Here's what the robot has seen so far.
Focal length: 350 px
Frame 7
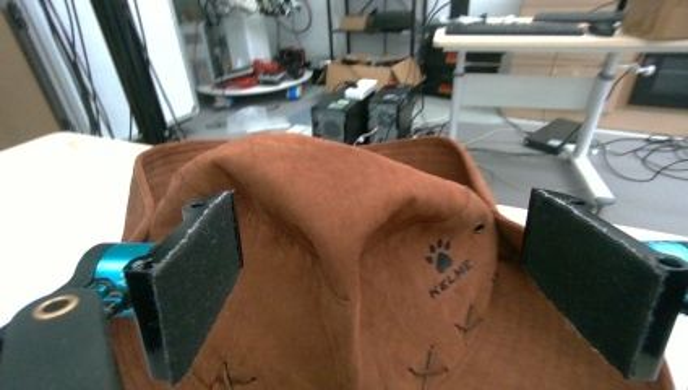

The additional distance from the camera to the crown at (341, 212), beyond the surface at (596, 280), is 61 millimetres.
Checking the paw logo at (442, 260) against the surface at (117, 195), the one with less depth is the paw logo at (442, 260).
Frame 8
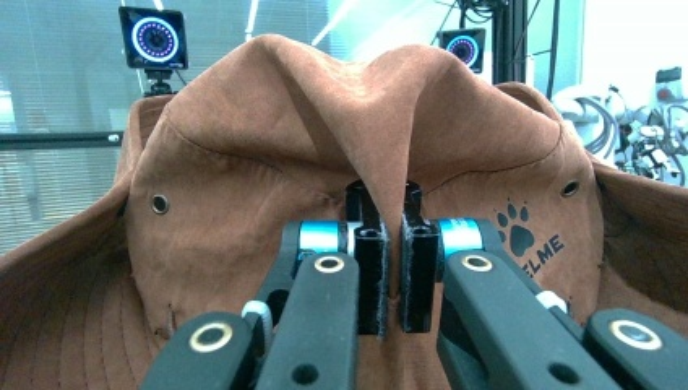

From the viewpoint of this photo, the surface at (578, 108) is 2395 millimetres away.
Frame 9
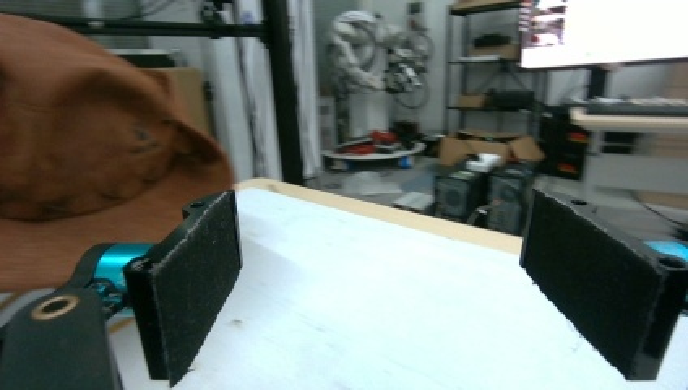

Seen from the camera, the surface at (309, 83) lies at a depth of 2258 millimetres.
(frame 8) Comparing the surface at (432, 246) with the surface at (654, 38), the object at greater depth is the surface at (654, 38).
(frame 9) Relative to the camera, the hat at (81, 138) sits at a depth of 263 millimetres.
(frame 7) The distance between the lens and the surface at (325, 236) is 135 millimetres.
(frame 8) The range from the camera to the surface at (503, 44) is 1166 millimetres.
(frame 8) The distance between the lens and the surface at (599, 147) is 2405 millimetres.
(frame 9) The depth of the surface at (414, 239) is 425 millimetres.
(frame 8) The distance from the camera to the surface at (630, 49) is 2753 millimetres.
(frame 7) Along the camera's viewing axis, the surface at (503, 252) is 232 millimetres out.
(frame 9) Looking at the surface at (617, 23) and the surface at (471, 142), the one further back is the surface at (471, 142).
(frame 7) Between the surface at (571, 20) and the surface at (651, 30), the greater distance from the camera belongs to the surface at (571, 20).
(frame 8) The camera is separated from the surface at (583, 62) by 2887 millimetres.
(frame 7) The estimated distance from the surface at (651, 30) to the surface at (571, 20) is 307 millimetres.
